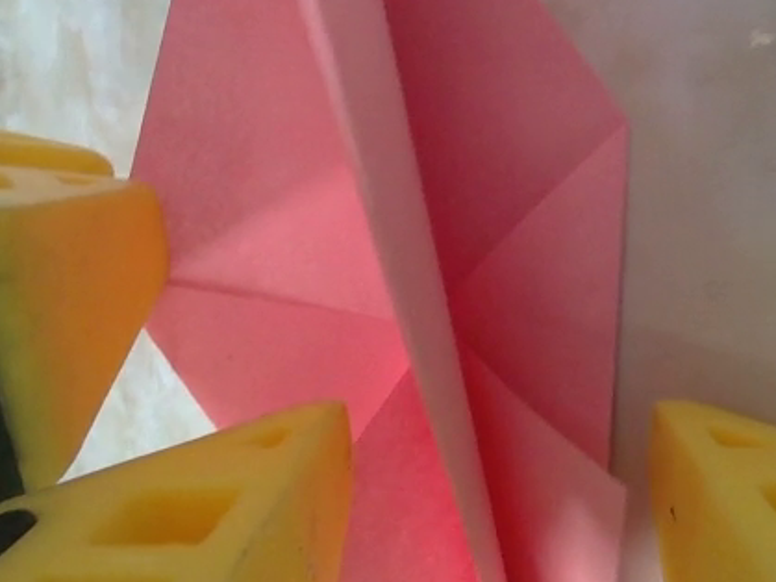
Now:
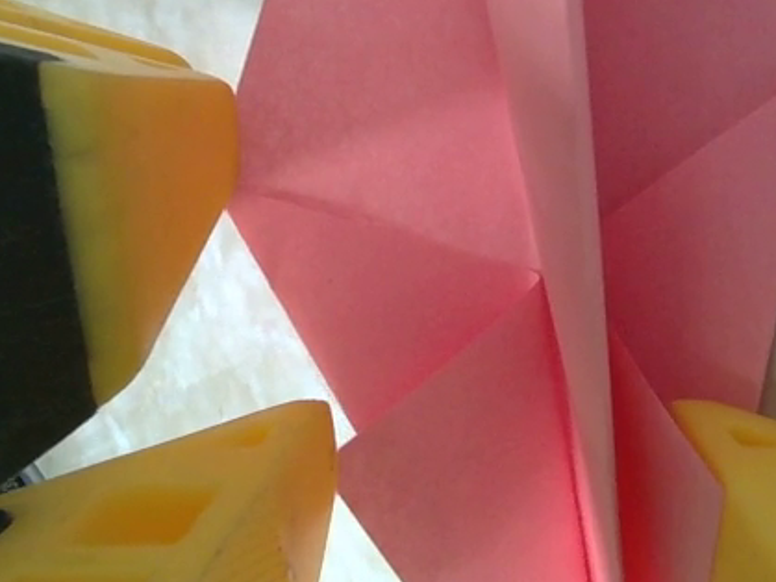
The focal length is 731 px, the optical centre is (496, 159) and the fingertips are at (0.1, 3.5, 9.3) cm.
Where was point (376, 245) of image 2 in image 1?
[273, 318]
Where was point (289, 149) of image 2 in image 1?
[182, 238]
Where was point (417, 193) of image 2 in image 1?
[308, 266]
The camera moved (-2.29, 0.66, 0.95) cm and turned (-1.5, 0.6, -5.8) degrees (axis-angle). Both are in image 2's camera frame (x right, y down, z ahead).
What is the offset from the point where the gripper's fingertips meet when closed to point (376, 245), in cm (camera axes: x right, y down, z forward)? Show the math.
In image 1: (273, 318)
Lens distortion: small
Without the rotation = (273, 318) rotated by (1.5, -0.6, 5.8) degrees = (252, 275)
Parallax in x = 252 − 376 = -124 px
Pixels from centre = 252 − 496 = -244 px
Depth = (focal length × move right − pixels from centre × move ahead) ÷ parallax = (731 × (-2.29) − (-244) × 0.95) ÷ (-124) = (-1673.99 − (-231.8)) ÷ (-124) = -1442.19 ÷ (-124) = 11.6 cm
Right of the camera = (x − centre x) × depth ÷ focal length = (376 − 496) × 11.6 ÷ 731 = -1.9 cm
Down from the camera = (y − centre y) × depth ÷ focal length = (245 − 159) × 11.6 ÷ 731 = 1.4 cm
From the fingertips = (right, down, depth) − fingertips = (-1.9, 1.4, 11.6) − (0.1, 3.5, 9.3) = (-2.0, -2.1, 2.3) cm
If I closed now, would that point be between the fingertips? no
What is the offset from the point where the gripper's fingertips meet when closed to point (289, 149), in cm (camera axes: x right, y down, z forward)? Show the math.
In image 1: (182, 238)
Lens distortion: small
Without the rotation = (182, 238) rotated by (1.5, -0.6, 5.8) degrees = (168, 186)
Parallax in x = 168 − 289 = -121 px
Pixels from centre = 168 − 496 = -328 px
Depth = (focal length × move right − pixels from centre × move ahead) ÷ parallax = (731 × (-2.29) − (-328) × 0.95) ÷ (-121) = (-1673.99 − (-311.6)) ÷ (-121) = -1362.39 ÷ (-121) = 11.3 cm
Right of the camera = (x − centre x) × depth ÷ focal length = (289 − 496) × 11.3 ÷ 731 = -3.2 cm
Down from the camera = (y − centre y) × depth ÷ focal length = (149 − 159) × 11.3 ÷ 731 = -0.2 cm
From the fingertips = (right, down, depth) − fingertips = (-3.2, -0.2, 11.3) − (0.1, 3.5, 9.3) = (-3.3, -3.7, 2.0) cm
If I closed now, would that point be between the fingertips? no
